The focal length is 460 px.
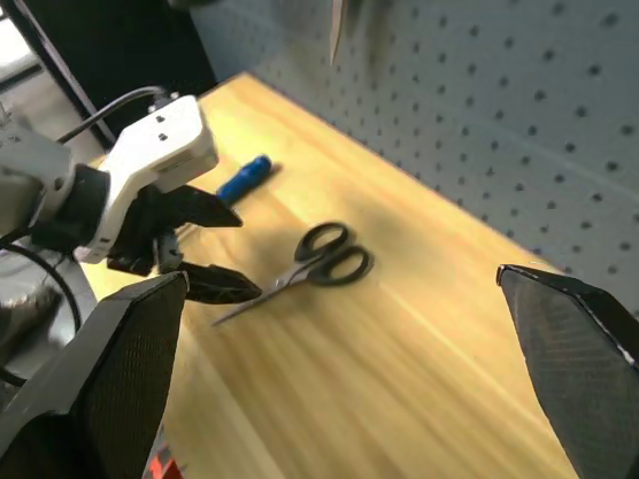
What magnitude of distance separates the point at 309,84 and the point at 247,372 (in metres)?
0.30

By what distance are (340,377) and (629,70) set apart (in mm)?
235

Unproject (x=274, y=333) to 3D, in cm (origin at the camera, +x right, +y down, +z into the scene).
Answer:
(-3.4, 7.1, 34.2)

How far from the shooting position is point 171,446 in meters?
0.30

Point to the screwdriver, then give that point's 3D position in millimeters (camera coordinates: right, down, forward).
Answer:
[244,179], at (-73, -59, 443)

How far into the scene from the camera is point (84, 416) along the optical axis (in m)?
0.06

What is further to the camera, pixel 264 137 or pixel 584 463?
pixel 264 137

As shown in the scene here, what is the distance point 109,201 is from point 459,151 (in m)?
0.24

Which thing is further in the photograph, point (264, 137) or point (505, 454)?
point (264, 137)

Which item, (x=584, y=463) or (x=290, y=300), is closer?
(x=584, y=463)

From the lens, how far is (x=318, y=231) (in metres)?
0.39

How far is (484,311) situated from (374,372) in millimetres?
89

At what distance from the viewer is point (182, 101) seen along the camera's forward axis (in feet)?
0.89

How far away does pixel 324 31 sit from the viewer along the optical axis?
38.7 centimetres

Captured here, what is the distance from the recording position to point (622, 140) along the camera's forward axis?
0.23 m

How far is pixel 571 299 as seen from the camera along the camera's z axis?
0.08 metres

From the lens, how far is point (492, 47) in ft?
0.84

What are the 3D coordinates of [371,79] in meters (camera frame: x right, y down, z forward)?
(0.043, -0.130, 0.372)
